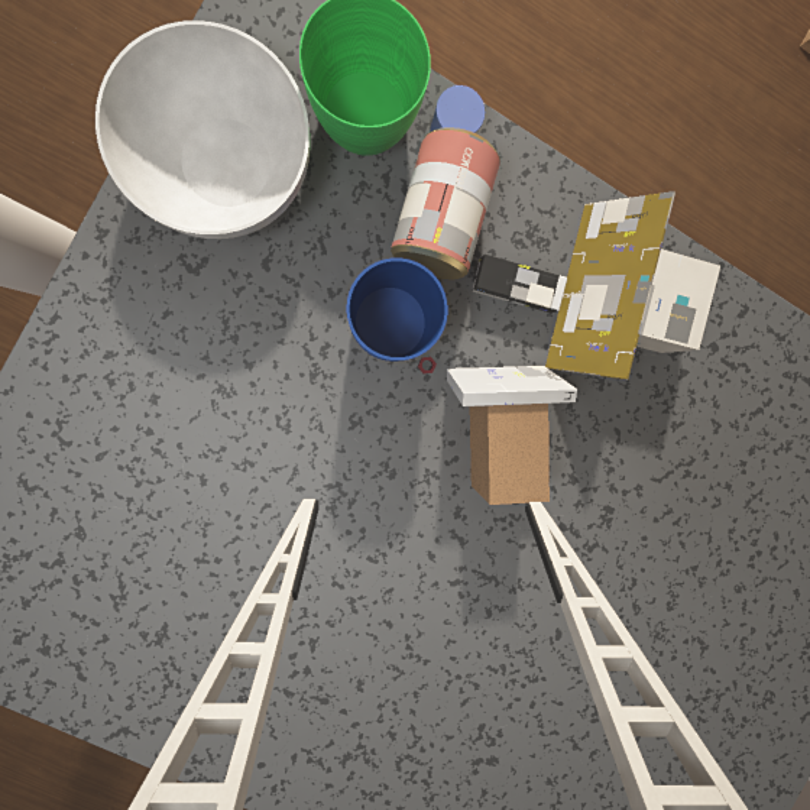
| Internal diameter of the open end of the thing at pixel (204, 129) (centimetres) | 16 |
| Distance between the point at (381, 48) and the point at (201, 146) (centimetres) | 19 |
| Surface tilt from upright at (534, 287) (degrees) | 90 |
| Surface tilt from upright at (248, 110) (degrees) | 58 |
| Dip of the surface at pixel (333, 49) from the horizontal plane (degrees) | 78 |
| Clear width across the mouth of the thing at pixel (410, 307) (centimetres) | 8 |
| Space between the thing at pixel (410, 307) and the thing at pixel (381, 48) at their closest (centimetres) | 11 |
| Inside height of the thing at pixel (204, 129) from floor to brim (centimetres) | 6 |
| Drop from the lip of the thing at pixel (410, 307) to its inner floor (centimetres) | 9 |
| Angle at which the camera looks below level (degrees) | 84 |
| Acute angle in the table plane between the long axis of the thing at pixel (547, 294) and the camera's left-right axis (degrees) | 14 |
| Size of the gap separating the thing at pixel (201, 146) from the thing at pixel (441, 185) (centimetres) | 9 |
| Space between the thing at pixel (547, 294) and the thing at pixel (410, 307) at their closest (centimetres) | 5 |
